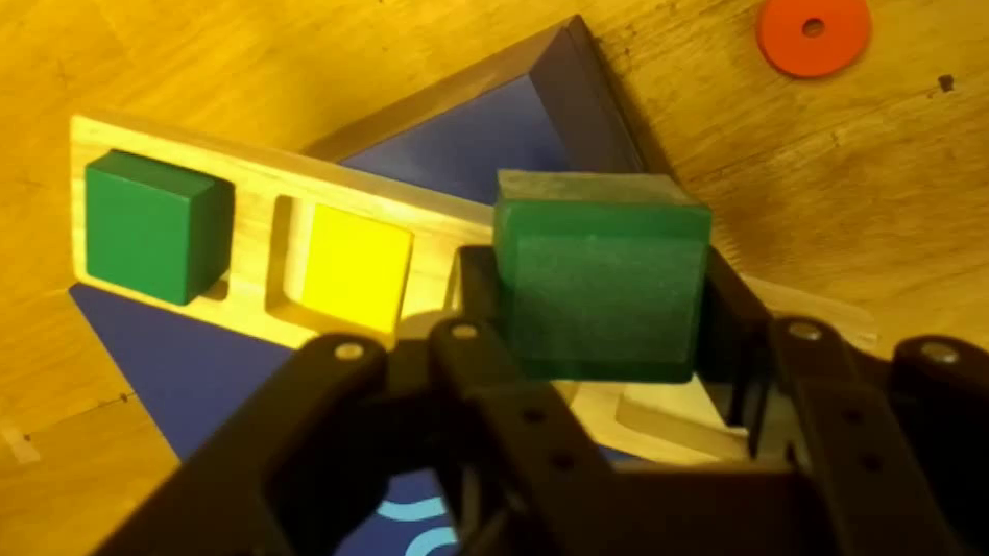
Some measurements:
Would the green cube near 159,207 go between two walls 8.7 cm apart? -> Yep.
